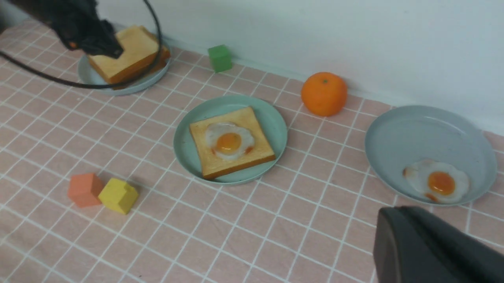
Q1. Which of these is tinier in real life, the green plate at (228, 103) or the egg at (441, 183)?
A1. The egg.

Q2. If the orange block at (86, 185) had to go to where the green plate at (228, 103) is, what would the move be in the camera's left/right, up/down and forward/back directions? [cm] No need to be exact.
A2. 20 centimeters to the right / 14 centimeters up / 13 centimeters forward.

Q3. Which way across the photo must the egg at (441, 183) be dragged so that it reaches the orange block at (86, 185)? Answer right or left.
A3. Left.

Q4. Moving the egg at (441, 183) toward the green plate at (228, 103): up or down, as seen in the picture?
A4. Up.

